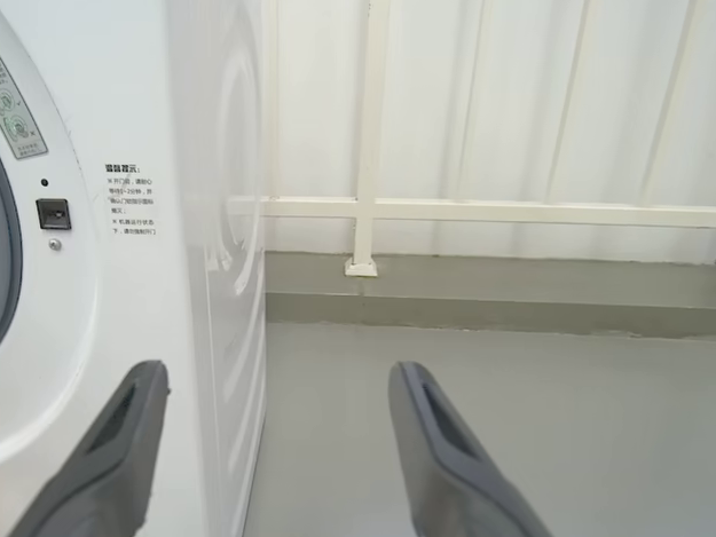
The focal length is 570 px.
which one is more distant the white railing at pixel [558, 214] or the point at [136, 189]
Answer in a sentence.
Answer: The white railing at pixel [558, 214], it's more distant.
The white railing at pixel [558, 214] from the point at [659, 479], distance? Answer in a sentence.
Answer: That's roughly 0.651 m.
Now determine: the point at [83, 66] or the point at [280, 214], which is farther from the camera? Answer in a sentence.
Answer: The point at [280, 214] is the more distant one.
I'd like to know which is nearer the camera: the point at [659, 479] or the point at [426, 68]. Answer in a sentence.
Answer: That would be the point at [659, 479].
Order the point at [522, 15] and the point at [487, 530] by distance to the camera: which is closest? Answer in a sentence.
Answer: The point at [487, 530] is closer to the camera.
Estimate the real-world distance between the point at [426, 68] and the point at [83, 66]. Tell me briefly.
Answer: ~1.090 m
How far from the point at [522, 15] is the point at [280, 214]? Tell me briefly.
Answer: About 0.654 m, straight-line.
